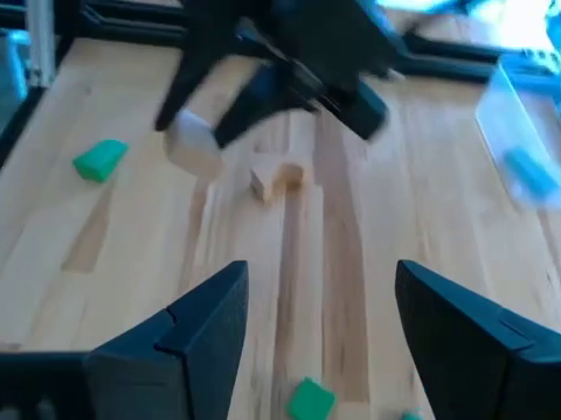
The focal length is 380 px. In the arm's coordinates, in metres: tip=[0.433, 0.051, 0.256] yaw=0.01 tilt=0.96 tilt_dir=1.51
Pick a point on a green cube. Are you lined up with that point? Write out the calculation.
Green cube: pixel (95, 163)
Spot straight below the gripper: (275, 403)
Offset right in the image ≈ -0.205 m
Offset up in the image ≈ 0.228 m
Image right, in the arm's axes = (cos(yaw), sin(yaw)) = (cos(0.01), sin(0.01)) = (1.000, 0.010)
Image up, in the arm's axes = (-sin(yaw), cos(yaw)) = (-0.010, 1.000)
Move = offset right * image right + offset up * image up = -0.205 * (1.000, 0.010) + 0.228 * (-0.010, 1.000) = (-0.207, 0.226) m
Target = tip + move = (0.433, 0.051) + (-0.207, 0.226) = (0.226, 0.277) m
Length of the move = sqrt((-0.207)^2 + 0.226^2) = 0.306 m
Lined up (within 0.02 m)? 0.306 >= 0.02, so no
